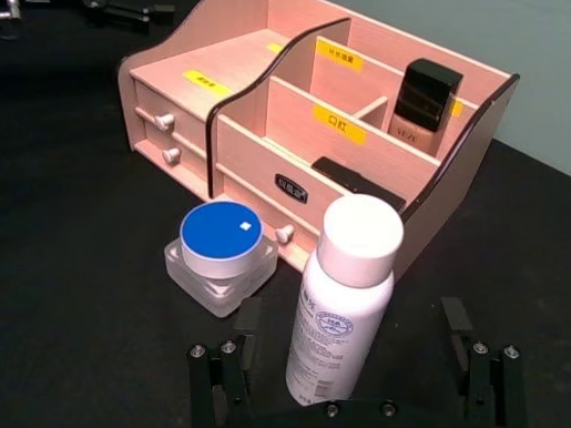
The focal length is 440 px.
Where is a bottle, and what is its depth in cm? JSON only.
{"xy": [347, 279], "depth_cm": 18.7}
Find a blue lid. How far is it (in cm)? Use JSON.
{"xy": [221, 230], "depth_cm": 29.0}
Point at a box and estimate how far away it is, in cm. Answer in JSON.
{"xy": [273, 80], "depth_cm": 35.8}
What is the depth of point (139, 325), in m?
0.287
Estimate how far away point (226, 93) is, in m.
0.371
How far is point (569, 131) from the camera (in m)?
0.497
